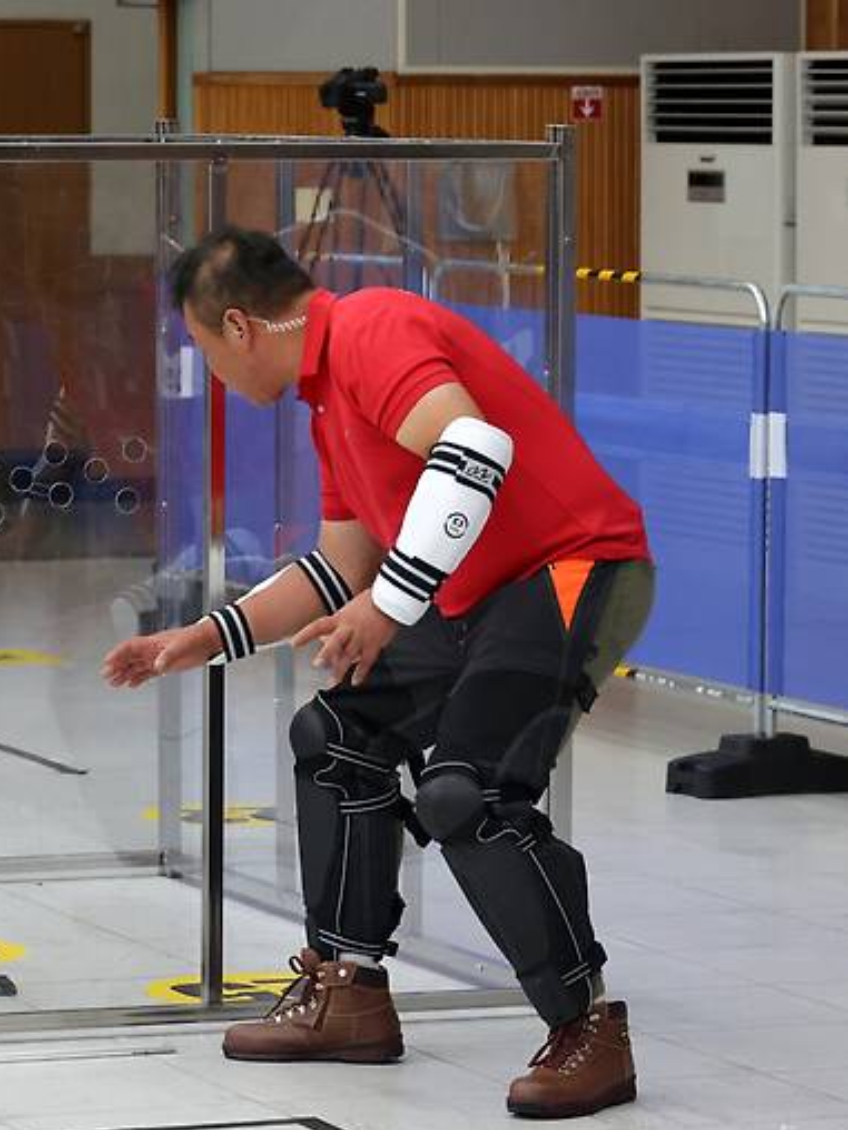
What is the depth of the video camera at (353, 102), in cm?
1502.8
